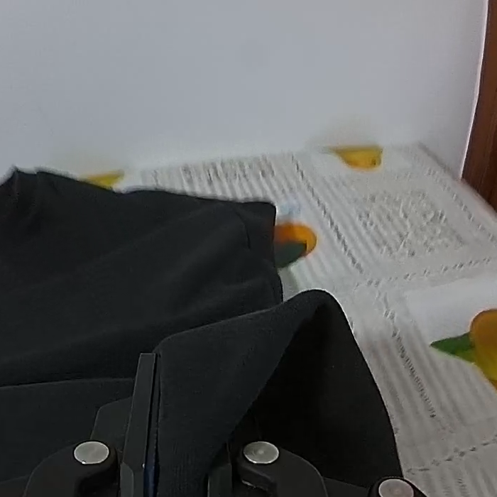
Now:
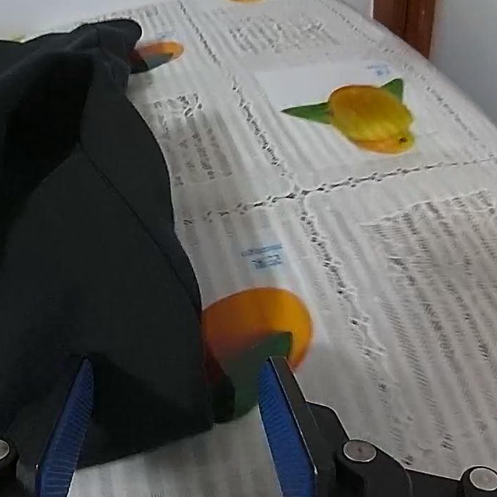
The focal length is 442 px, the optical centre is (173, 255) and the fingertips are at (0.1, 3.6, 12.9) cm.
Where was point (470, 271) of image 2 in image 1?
out of view
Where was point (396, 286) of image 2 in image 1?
out of view
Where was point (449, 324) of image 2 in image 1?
out of view
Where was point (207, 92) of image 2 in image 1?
[356, 311]
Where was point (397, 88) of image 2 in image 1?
out of view
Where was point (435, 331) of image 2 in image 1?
out of view
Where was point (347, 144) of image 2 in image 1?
[489, 388]
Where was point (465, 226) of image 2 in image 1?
out of view
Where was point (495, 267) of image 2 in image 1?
out of view
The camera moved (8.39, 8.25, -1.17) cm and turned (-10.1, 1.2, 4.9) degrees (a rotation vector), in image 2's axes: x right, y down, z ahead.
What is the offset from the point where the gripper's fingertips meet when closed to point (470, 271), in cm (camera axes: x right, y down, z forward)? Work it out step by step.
Match in image 1: out of view, so can't triangulate
Depth by eye ≈ 15.6 cm
Right of the camera ≈ 12.5 cm
Down from the camera ≈ 0.7 cm
Offset = (right, down, depth) - fingertips = (12.5, 0.7, 15.6) - (0.1, 3.6, 12.9) = (12.4, -2.9, 2.7) cm
Is that point where the fingertips would close? no
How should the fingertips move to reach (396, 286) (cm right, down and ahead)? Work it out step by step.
Match in image 1: out of view, so can't triangulate
Depth by eye ≈ 15.9 cm
Right of the camera ≈ 8.8 cm
Down from the camera ≈ 1.2 cm
Offset = (right, down, depth) - fingertips = (8.8, 1.2, 15.9) - (0.1, 3.6, 12.9) = (8.7, -2.4, 3.0) cm
Is that point where the fingertips would close? no
